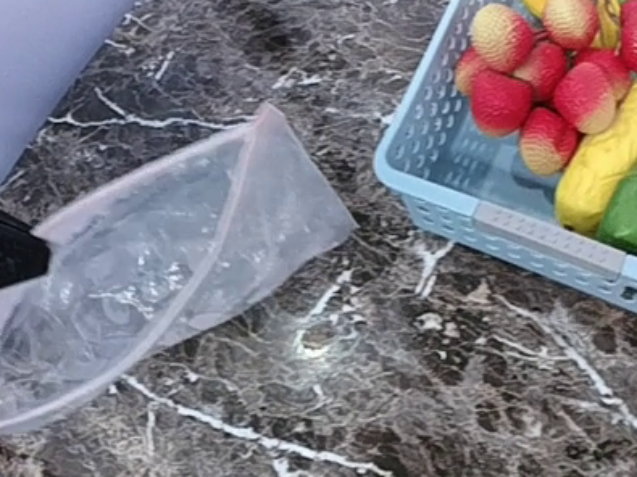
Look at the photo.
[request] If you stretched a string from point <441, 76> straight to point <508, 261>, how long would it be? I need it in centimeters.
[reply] about 12.4 cm
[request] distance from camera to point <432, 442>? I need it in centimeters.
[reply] about 30.7 cm
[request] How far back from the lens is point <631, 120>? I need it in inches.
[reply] about 11.7 in
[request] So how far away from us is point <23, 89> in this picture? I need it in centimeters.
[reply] about 57.9 cm
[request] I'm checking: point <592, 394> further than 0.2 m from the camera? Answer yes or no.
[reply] yes
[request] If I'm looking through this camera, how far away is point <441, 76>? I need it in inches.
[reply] about 13.4 in
